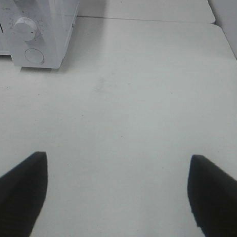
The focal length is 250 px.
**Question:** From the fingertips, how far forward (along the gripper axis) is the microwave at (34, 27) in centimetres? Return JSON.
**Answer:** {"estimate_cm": 36.7}

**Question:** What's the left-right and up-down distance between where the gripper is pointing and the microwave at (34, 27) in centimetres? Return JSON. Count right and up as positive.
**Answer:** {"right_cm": -14.2, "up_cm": 3.8}

